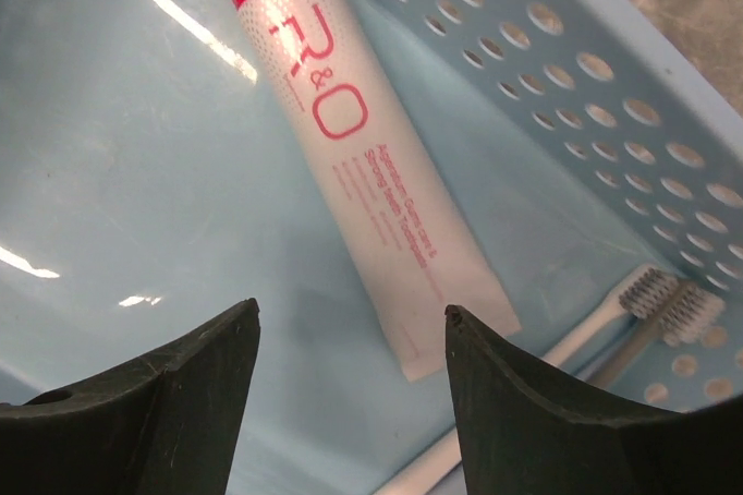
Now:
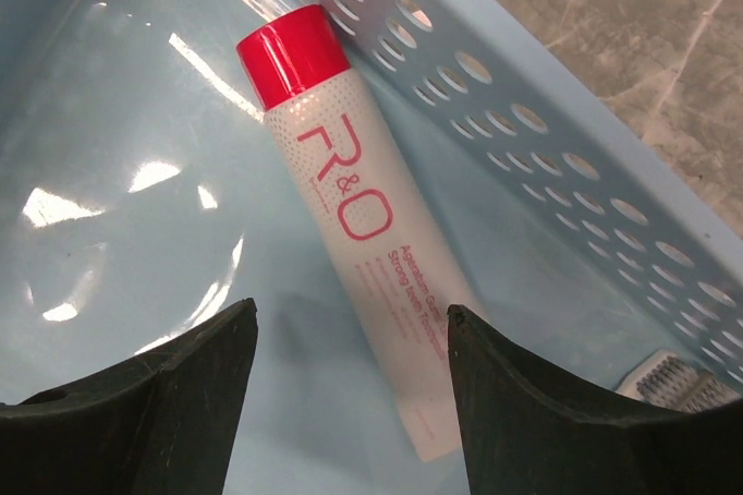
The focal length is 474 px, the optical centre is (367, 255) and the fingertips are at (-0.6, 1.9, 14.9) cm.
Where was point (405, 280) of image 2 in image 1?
[383, 181]
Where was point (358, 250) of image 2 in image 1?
[335, 149]
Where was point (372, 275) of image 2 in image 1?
[349, 176]
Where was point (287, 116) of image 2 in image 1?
[258, 6]
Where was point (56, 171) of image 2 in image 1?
[31, 87]
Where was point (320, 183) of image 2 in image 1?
[294, 79]
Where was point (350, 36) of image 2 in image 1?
out of view
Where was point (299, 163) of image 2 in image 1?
[272, 58]
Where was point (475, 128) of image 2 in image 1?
[452, 20]
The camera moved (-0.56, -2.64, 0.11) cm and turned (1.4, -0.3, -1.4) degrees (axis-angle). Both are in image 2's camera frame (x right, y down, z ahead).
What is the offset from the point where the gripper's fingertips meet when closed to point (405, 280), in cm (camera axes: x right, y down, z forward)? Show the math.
Match in image 1: (383, 181)
Lens distortion: small
Without the rotation = (383, 181) rotated by (-1.4, 0.3, 1.4) degrees = (387, 193)
Parallax in y = 193 - 280 = -87 px
Pixels from centre = 193 - 255 = -62 px
Depth = (focal length * move down - pixels from centre * move ahead) / parallax = (474 * (-2.64) - (-62) * 0.11) / (-87) = (-1251.36 - (-6.82)) / (-87) = -1244.54 / (-87) = 14.3 cm
Right of the camera = (x - centre x) * depth / focal length = (405 - 367) * 14.3 / 474 = 1.1 cm
Down from the camera = (y - centre y) * depth / focal length = (280 - 255) * 14.3 / 474 = 0.8 cm
Offset = (right, down, depth) - fingertips = (1.1, 0.8, 14.3) - (-0.6, 1.9, 14.9) = (1.7, -1.1, -0.6) cm
Between the fingers? maybe
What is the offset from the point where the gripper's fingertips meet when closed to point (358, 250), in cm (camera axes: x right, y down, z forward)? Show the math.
Match in image 1: (335, 149)
Lens distortion: small
Without the rotation = (335, 149) rotated by (-1.4, 0.3, 1.4) degrees = (340, 160)
Parallax in y = 160 - 250 = -90 px
Pixels from centre = 160 - 255 = -95 px
Depth = (focal length * move down - pixels from centre * move ahead) / parallax = (474 * (-2.64) - (-95) * 0.11) / (-90) = (-1251.36 - (-10.45)) / (-90) = -1240.91 / (-90) = 13.8 cm
Right of the camera = (x - centre x) * depth / focal length = (358 - 367) * 13.8 / 474 = -0.3 cm
Down from the camera = (y - centre y) * depth / focal length = (250 - 255) * 13.8 / 474 = -0.1 cm
Offset = (right, down, depth) - fingertips = (-0.3, -0.1, 13.8) - (-0.6, 1.9, 14.9) = (0.3, -2.0, -1.1) cm
Between the fingers? no
